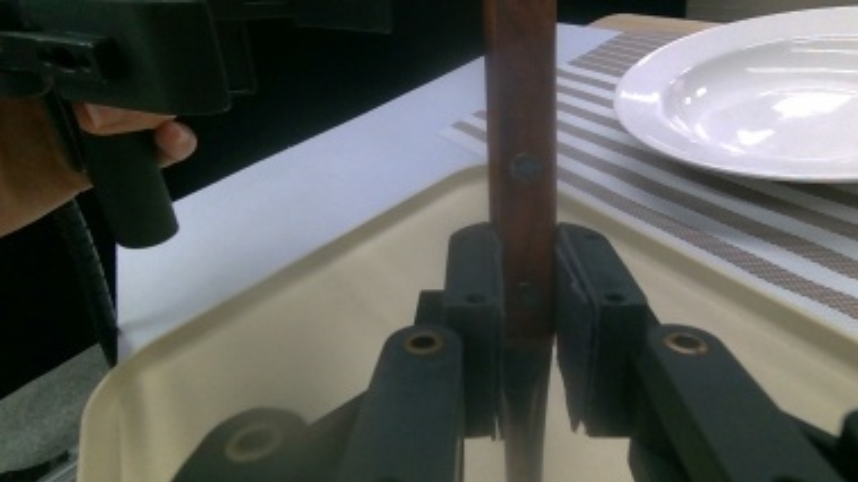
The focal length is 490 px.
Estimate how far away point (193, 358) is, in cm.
26.2
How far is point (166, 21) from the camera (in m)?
0.090
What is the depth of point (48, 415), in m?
1.323
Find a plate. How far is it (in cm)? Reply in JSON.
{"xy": [809, 96], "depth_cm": 31.0}
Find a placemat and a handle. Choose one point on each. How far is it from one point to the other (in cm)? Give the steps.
Placemat: pixel (847, 247), depth ≈ 21.8 cm
Handle: pixel (125, 173), depth ≈ 21.0 cm
Offset across the image ≈ 31.8 cm
Depth offset = 21.8 - 21.0 = 0.8 cm
Straight-line distance = sqrt(offset across the image^2 + depth offset^2) = sqrt(31.8^2 + 0.8^2) = 31.8 cm
